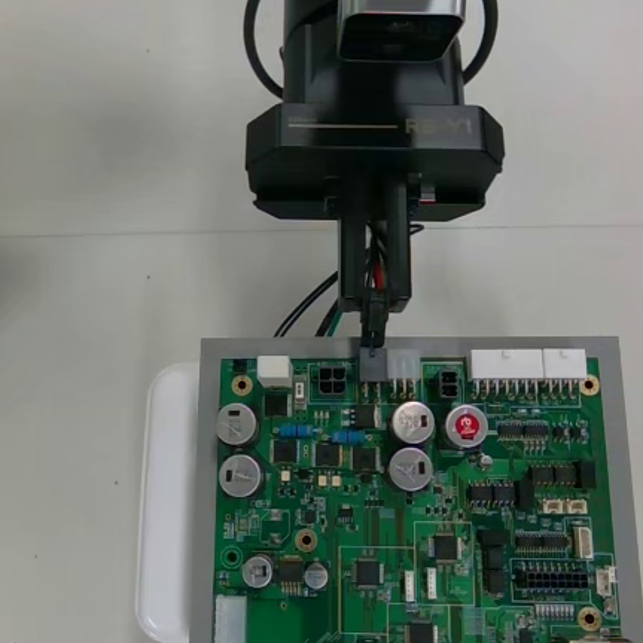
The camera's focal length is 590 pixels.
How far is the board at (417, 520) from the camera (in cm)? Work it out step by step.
Physical size ≈ 16.9 cm
Edges: (216, 516), (610, 524)
Size in pixels = √((610 − 216)² + (524 − 516)²) = 394 px
Distance = focal length × physical size / size in pixels = 590 × 16.9 / 394 = 25.3 cm
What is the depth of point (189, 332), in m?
0.436
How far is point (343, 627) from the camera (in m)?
0.247
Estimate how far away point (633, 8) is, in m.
0.464
